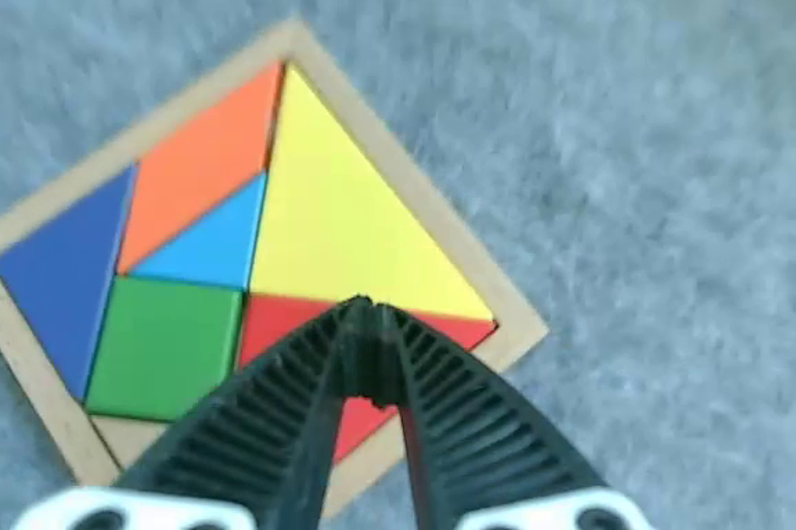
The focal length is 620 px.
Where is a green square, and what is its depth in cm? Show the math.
Position in the image: (164, 343)
Opposite edges: (156, 419), (173, 282)
Apparent size = √((173 − 156)² + (419 − 282)²) = 138 px
Actual size ≈ 3.5 cm
Depth = focal length × actual size / apparent size = 620 × 3.5 / 138 = 15.7 cm
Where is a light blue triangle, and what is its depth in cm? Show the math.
Position in the image: (212, 247)
Opposite edges: (195, 221), (244, 286)
Apparent size = √((244 − 195)² + (286 − 221)²) = 81 px
Actual size ≈ 2.3 cm
Depth = focal length × actual size / apparent size = 620 × 2.3 / 81 = 17.6 cm
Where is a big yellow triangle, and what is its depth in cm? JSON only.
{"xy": [328, 212], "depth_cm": 17.6}
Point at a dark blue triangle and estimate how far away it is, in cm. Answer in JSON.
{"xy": [67, 269], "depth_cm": 17.1}
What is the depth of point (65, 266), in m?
0.17
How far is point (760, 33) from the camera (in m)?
0.20
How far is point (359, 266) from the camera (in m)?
0.17
